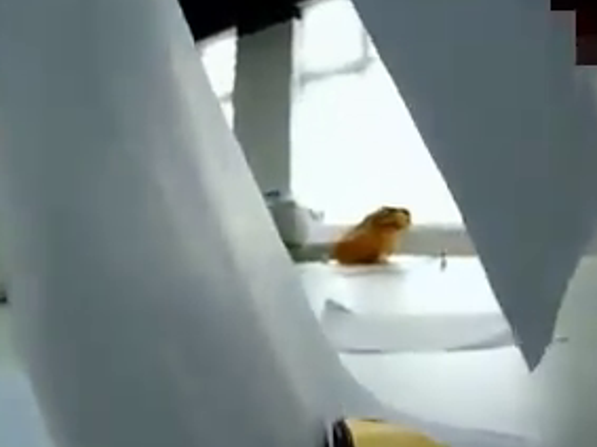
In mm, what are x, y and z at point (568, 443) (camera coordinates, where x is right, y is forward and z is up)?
(141, 182, -118)

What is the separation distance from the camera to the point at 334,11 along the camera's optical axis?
9.922 feet

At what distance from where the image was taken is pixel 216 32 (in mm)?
3743

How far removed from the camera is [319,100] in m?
3.110

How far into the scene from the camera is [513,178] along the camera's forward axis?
0.484 ft

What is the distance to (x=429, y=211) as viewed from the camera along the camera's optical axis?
263.5 centimetres

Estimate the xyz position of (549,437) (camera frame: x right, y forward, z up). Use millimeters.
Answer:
(135, 193, -118)

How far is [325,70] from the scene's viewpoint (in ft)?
10.073

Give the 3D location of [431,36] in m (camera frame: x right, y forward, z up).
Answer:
(0.050, 0.152, 0.070)

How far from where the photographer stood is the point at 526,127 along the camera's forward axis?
0.489ft

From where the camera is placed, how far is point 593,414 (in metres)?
0.207

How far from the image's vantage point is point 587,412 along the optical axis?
21.2 centimetres
